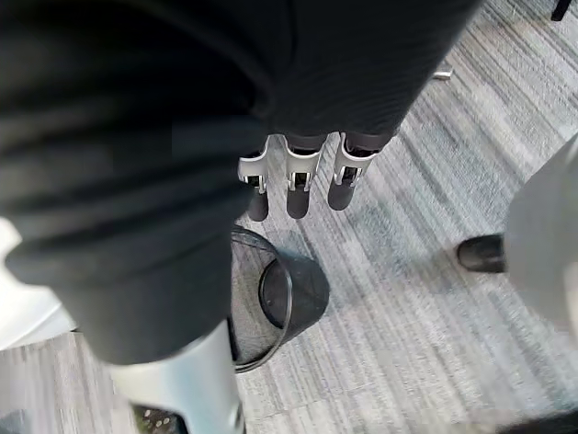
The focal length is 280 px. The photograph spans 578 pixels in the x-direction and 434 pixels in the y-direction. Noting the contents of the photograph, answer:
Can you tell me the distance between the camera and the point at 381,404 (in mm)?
532

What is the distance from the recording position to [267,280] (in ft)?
2.129

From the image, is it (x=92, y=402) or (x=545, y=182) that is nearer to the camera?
(x=545, y=182)

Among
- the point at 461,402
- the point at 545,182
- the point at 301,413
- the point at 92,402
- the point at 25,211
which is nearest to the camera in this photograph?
the point at 25,211

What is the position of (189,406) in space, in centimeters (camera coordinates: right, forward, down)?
(-2.4, 6.4, 4.6)

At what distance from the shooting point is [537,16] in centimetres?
54.1

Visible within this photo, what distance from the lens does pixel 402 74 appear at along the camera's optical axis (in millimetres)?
67

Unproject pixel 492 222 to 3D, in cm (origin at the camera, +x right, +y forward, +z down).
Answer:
(36.4, 50.9, 1.1)

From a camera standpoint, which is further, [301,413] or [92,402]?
[92,402]

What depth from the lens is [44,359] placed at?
1.108 meters

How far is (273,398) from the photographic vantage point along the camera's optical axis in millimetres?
625

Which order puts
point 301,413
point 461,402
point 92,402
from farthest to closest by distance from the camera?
1. point 92,402
2. point 301,413
3. point 461,402

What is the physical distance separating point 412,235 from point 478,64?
1.183 feet

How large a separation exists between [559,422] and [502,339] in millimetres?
136

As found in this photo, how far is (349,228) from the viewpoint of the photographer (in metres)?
0.611

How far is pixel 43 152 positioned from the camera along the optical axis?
0.129 feet

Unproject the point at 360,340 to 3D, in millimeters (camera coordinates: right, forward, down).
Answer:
(146, 565, 255)

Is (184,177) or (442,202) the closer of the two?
(184,177)

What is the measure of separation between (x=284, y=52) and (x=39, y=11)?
0.120ft

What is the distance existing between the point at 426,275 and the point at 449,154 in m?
0.240

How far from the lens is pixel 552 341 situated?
44.5 cm

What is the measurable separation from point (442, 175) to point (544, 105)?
20.2 centimetres

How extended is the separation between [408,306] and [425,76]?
1.804 ft
